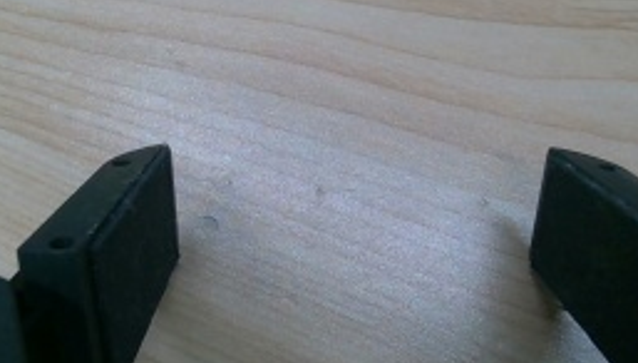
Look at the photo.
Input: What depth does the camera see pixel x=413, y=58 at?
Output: 12.4 cm
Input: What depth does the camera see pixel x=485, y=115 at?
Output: 11.8 cm
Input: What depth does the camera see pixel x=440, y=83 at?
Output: 12.1 cm
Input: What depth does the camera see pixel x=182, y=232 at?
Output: 10.5 cm
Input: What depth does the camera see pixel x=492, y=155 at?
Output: 11.3 cm
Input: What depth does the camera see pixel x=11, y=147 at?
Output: 11.3 cm
